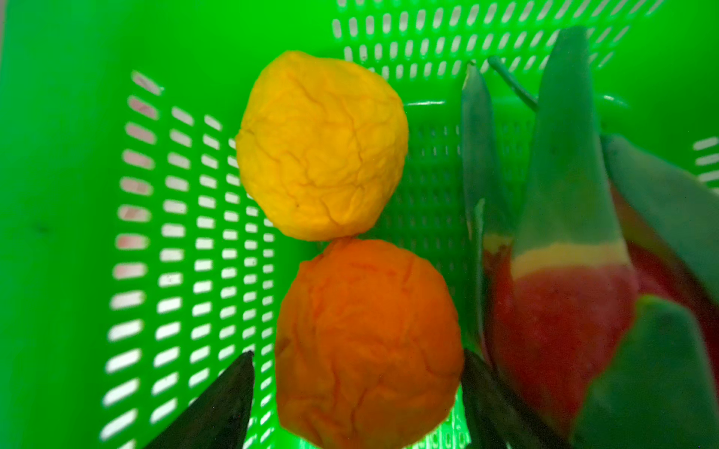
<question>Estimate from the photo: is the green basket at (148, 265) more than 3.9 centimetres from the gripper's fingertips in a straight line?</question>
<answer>yes</answer>
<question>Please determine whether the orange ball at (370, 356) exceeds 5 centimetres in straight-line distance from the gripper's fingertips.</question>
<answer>no</answer>
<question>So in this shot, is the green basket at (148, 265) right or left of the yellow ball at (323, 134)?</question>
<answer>left</answer>
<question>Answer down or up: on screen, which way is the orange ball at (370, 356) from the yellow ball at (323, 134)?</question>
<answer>down</answer>
